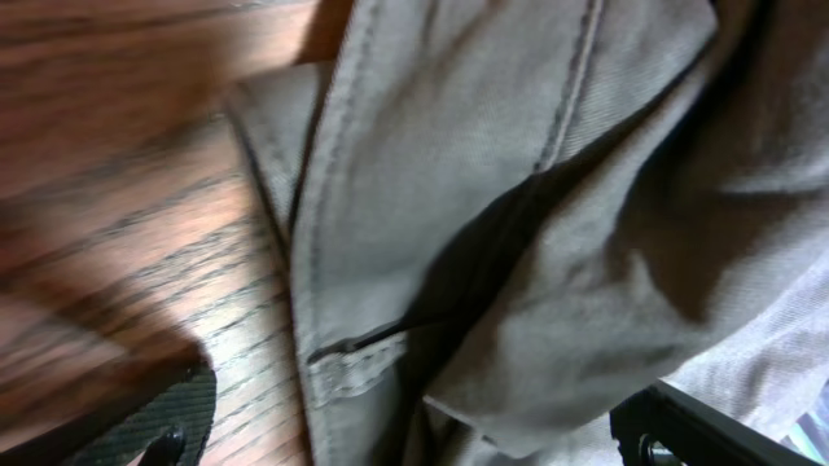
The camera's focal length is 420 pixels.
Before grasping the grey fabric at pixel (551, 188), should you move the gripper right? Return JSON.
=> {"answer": true}
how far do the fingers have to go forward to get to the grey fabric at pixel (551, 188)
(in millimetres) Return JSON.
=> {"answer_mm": 23}
